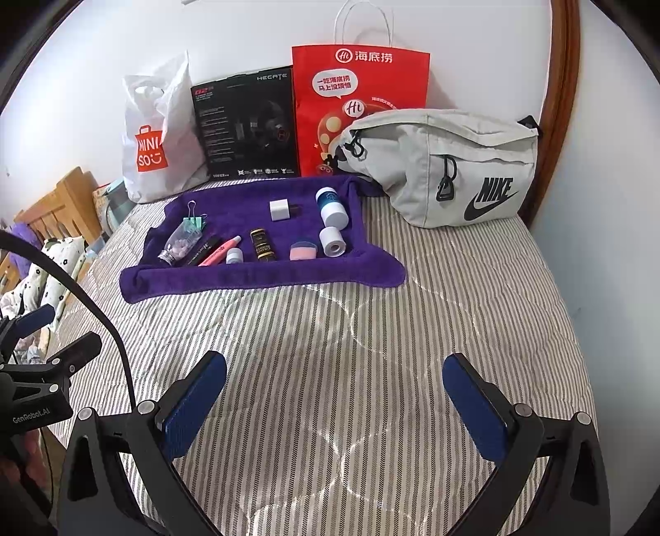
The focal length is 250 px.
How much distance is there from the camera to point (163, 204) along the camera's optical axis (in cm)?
46.6

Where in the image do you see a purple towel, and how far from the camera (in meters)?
(256,276), 0.294 meters

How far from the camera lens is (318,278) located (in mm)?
304

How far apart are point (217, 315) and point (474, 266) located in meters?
0.355

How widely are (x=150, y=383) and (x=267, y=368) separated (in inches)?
5.95

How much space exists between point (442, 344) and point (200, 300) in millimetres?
303

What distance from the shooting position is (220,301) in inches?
11.74

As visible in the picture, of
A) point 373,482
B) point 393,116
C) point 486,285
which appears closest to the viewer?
point 373,482

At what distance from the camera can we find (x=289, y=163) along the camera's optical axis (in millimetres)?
469

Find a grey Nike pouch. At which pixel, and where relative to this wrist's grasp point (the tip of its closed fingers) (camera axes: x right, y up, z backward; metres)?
(449, 164), offset (0.156, 0.196, -0.169)

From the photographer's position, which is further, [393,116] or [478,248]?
[478,248]

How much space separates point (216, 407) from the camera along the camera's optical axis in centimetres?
21.2

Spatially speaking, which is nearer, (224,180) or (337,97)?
(337,97)

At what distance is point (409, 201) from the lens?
1.154ft

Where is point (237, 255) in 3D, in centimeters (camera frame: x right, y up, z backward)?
(-12.9, 3.3, -31.5)

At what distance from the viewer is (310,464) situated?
0.595 feet

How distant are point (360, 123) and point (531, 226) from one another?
53.3cm

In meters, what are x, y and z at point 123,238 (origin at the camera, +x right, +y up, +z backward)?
(-0.457, 0.092, -0.400)

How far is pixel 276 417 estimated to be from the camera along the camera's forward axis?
210mm
